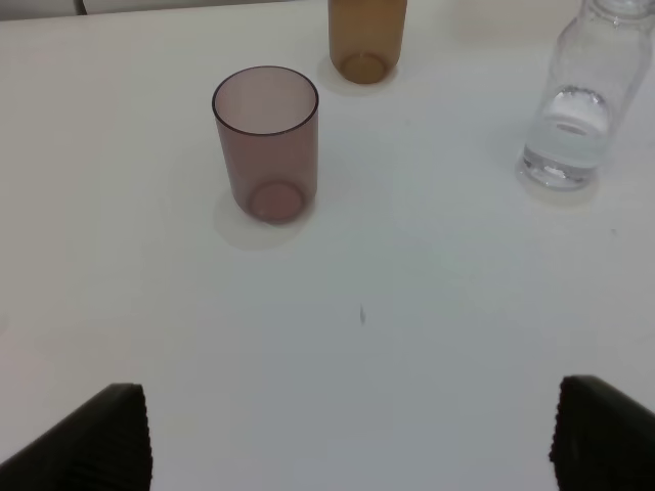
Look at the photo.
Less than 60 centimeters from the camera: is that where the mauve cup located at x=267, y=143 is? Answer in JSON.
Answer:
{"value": true}
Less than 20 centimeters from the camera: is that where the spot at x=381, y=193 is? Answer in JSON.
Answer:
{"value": false}
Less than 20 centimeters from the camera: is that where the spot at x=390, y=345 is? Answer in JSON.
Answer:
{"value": false}
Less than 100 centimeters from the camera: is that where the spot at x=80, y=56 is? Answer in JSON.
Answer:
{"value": true}
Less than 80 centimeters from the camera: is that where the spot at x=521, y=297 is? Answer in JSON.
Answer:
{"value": true}
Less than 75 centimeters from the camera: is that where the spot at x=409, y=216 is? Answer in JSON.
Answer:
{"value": true}
